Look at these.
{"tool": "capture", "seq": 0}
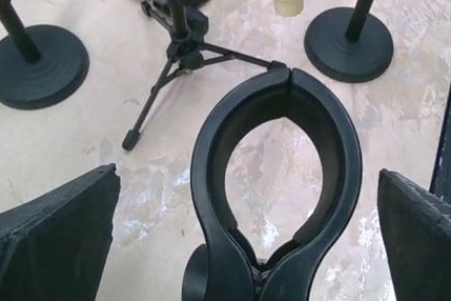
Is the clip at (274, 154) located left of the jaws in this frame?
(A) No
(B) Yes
A
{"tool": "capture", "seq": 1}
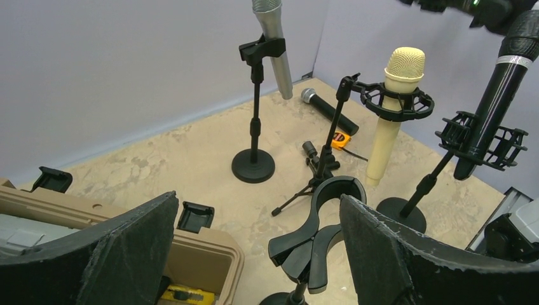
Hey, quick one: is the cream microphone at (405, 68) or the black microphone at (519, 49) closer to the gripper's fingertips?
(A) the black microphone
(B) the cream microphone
B
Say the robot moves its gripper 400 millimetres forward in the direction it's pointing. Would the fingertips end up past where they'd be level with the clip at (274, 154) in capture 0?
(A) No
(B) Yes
B
